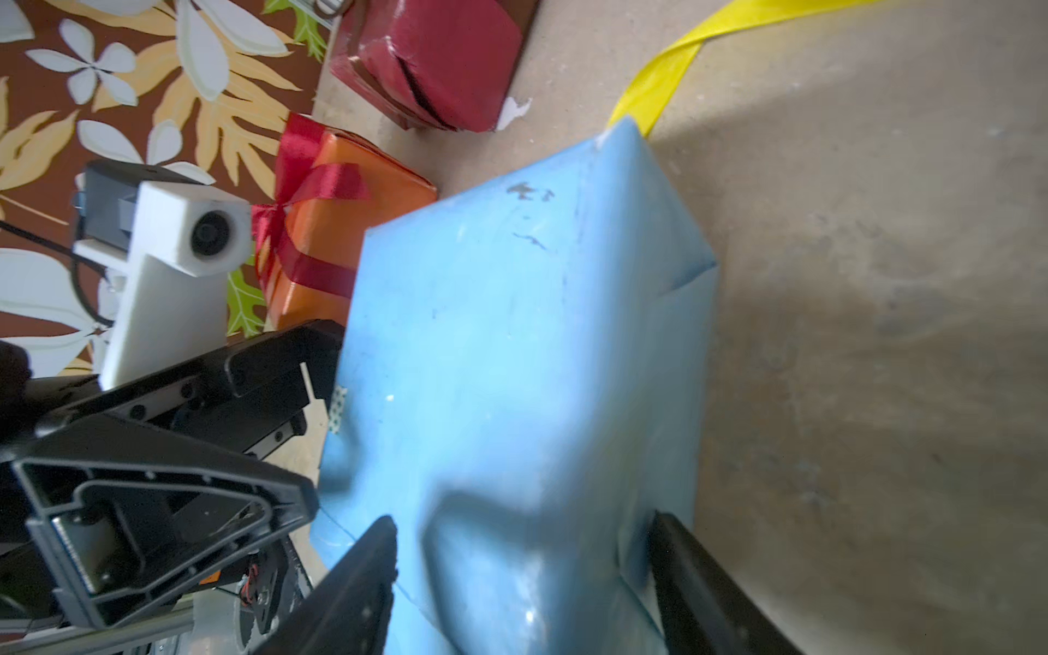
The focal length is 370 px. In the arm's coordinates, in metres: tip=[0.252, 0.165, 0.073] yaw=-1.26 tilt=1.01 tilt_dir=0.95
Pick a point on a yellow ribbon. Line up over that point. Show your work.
Yellow ribbon: at (645, 99)
Where the gripper would land: (524, 536)
Error right in the image ≈ 0.021 m
Error up in the image ≈ 0.160 m
Image right, in the arm's axes = (cos(yaw), sin(yaw)) = (cos(-1.26), sin(-1.26)) = (0.306, -0.952)
Image up, in the arm's axes = (-sin(yaw), cos(yaw)) = (0.952, 0.306)
Move = error right × image right + error up × image up = 0.021 × (0.306, -0.952) + 0.160 × (0.952, 0.306) = (0.159, 0.029) m
New position = tip + move = (0.252, 0.165) + (0.159, 0.029) = (0.411, 0.194) m
Length of the move = √(0.159² + 0.029²) = 0.162 m
Already lined up (within 0.02 m)? 0.162 ≥ 0.02, so no
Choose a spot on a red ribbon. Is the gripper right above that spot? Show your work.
Red ribbon: at (303, 180)
Where the gripper would land: (524, 536)
Error right in the image ≈ -0.180 m
Error up in the image ≈ 0.176 m
Image right, in the arm's axes = (cos(yaw), sin(yaw)) = (cos(-1.26), sin(-1.26)) = (0.306, -0.952)
Image up, in the arm's axes = (-sin(yaw), cos(yaw)) = (0.952, 0.306)
Move = error right × image right + error up × image up = -0.180 × (0.306, -0.952) + 0.176 × (0.952, 0.306) = (0.112, 0.225) m
New position = tip + move = (0.252, 0.165) + (0.112, 0.225) = (0.364, 0.390) m
Length of the move = √(0.112² + 0.225²) = 0.251 m
Lined up (within 0.02 m)? 0.251 ≥ 0.02, so no
